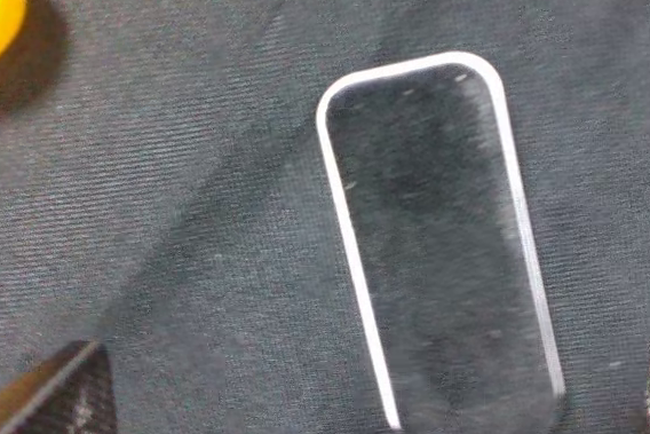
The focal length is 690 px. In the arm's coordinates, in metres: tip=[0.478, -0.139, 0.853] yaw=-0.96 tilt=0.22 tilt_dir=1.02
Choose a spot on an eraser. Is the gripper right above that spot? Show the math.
Eraser: at (440, 249)
Where the gripper would land: (393, 238)
Offset right in the picture ≈ 0.016 m
Offset up in the picture ≈ -0.004 m
Picture right, in the arm's axes = (cos(yaw), sin(yaw)) = (cos(-0.96), sin(-0.96)) = (0.574, -0.819)
Picture up, in the arm's axes = (-sin(yaw), cos(yaw)) = (0.819, 0.574)
Move = offset right × picture right + offset up × picture up = 0.016 × (0.574, -0.819) + (-0.004) × (0.819, 0.574) = (0.006, -0.015) m
Goal = tip + move = (0.478, -0.139) + (0.006, -0.015) = (0.484, -0.154) m
Distance to move = √(0.006² + (-0.015)²) = 0.016 m
Lined up (within 0.02 m)? 0.016 < 0.02, so yes
